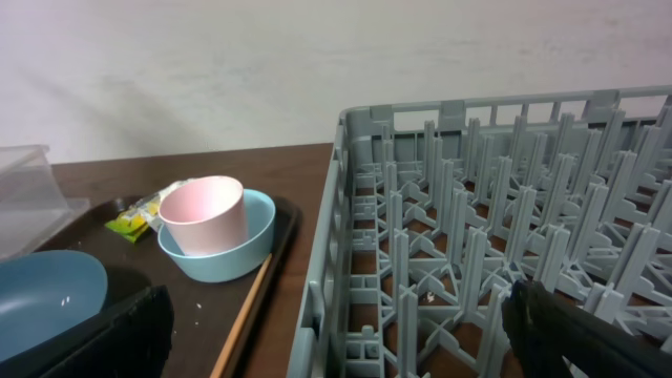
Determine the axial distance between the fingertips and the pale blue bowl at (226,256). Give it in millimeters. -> ~178 millimeters
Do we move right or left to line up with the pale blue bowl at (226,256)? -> Left
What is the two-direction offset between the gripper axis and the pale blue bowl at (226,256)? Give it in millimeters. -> 96 millimeters to the left, 111 millimeters down
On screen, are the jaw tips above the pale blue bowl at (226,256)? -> No
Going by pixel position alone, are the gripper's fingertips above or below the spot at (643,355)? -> Above
